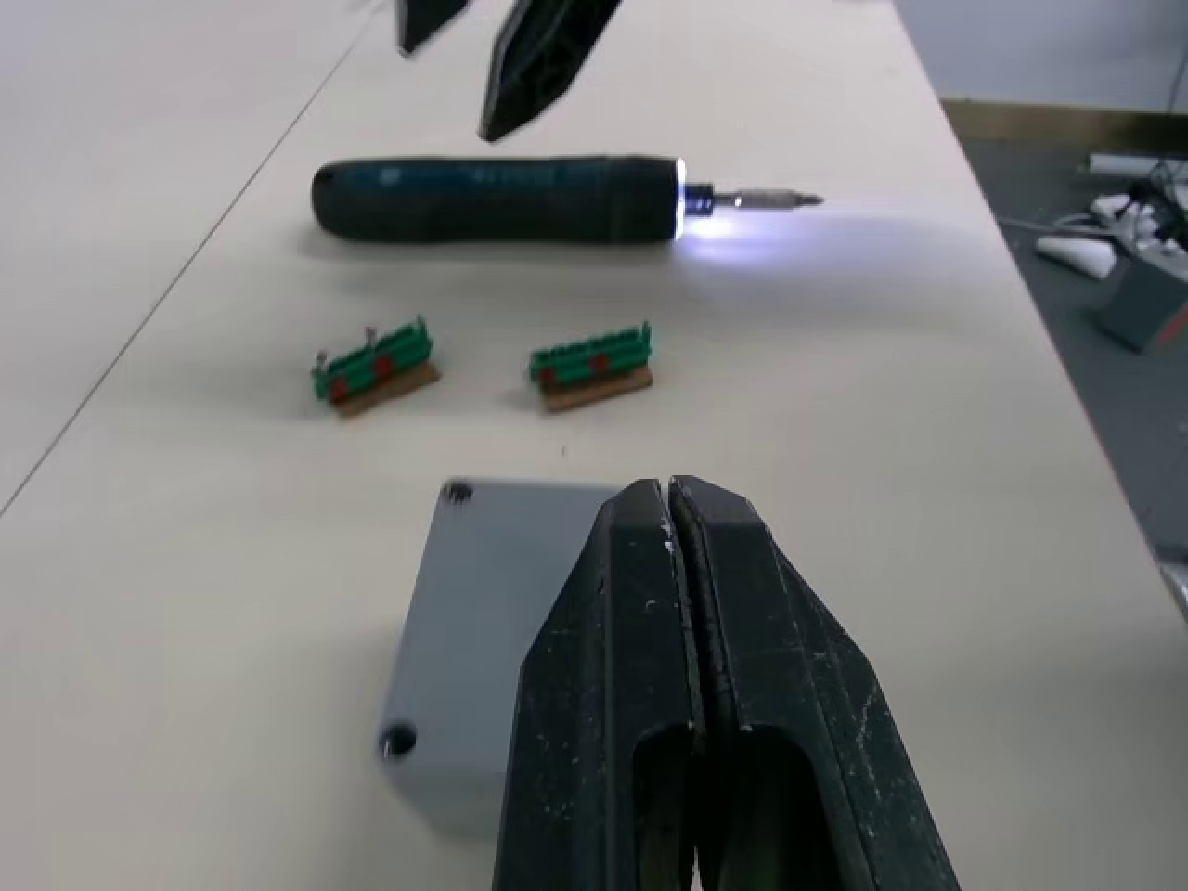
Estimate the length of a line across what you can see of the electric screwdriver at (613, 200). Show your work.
True size ≈ 25.9 cm
Endpoints: (312, 200), (819, 200)
Apparent size = 819 - 312 = 507 px
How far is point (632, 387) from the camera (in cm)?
29.5
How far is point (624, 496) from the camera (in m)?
0.083
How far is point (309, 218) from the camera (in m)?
0.384
